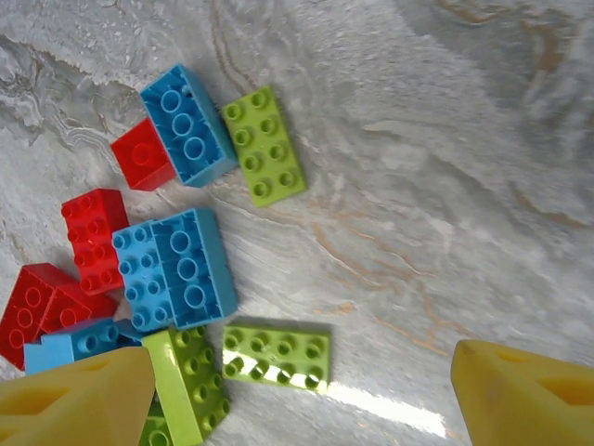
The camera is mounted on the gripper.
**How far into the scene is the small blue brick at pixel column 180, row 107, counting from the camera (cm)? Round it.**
21 cm

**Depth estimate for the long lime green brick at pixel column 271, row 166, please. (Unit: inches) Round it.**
8 in

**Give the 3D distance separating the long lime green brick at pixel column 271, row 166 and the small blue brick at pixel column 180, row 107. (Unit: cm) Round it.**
6 cm

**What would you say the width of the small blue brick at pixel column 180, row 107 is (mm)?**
36 mm

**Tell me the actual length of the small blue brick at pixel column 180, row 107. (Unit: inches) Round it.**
3 in

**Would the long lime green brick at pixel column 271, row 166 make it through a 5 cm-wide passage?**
yes

